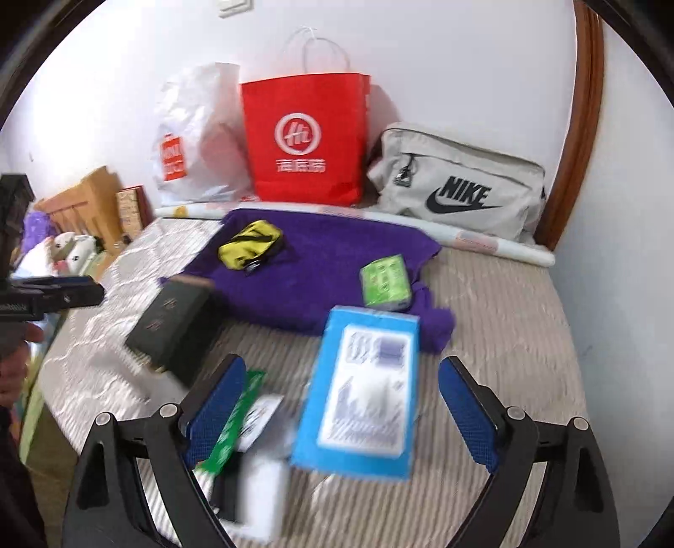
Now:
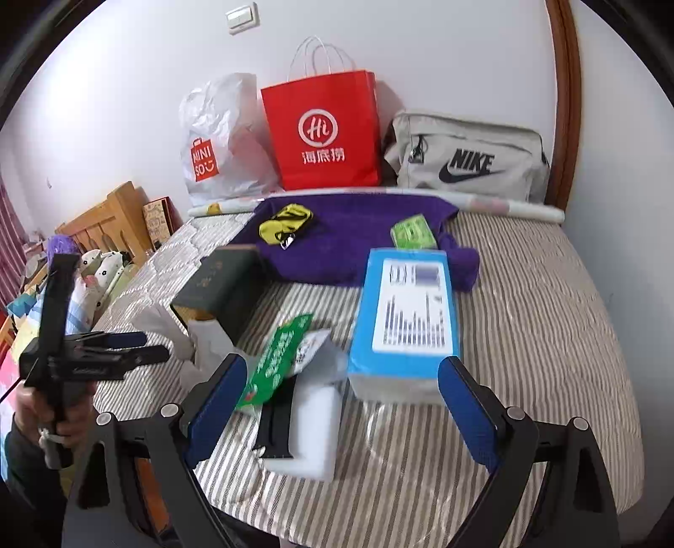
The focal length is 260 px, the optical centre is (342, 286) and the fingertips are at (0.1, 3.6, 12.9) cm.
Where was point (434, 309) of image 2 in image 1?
[391, 400]
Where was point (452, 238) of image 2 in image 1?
[428, 290]
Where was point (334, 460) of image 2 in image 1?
[281, 524]
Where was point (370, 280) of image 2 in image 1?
[328, 348]
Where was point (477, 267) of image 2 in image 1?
[451, 330]
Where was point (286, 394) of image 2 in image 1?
[234, 465]
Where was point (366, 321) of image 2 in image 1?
[315, 407]
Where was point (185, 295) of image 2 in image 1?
[137, 338]
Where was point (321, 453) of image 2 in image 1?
[267, 521]
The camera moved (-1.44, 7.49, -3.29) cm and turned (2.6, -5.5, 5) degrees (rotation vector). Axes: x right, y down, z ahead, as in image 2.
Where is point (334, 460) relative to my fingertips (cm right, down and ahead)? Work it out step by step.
Match in image 1: (281, 524)
Lens distortion: too large to triangulate
Depth by eye ≈ 17.0 cm
Right of the camera ≈ -0.6 cm
Down from the camera ≈ 13.6 cm
Offset = (right, down, depth) - fingertips = (-0.6, 13.6, 17.0) - (0.1, 3.6, 12.9) = (-0.7, 10.0, 4.1) cm
If I closed now, would that point be between the fingertips? no
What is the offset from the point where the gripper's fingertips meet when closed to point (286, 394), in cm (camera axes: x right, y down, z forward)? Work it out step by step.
Match in image 1: (234, 465)
Lens distortion: too large to triangulate
Depth by eye ≈ 20.3 cm
Right of the camera ≈ -4.8 cm
Down from the camera ≈ 9.2 cm
Offset = (right, down, depth) - fingertips = (-4.8, 9.2, 20.3) - (0.1, 3.6, 12.9) = (-4.9, 5.6, 7.4) cm
If I closed now, would that point be between the fingertips? no
